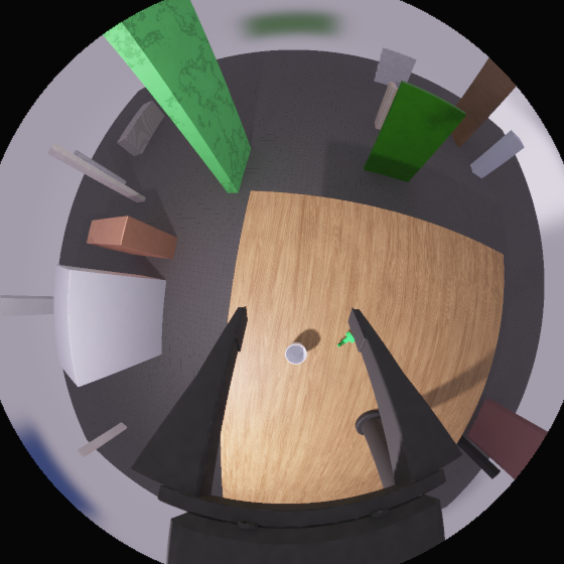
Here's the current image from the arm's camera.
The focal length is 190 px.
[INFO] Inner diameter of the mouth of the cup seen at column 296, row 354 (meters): 0.045
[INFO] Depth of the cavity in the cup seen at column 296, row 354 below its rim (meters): 0.041
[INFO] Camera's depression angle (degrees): 84
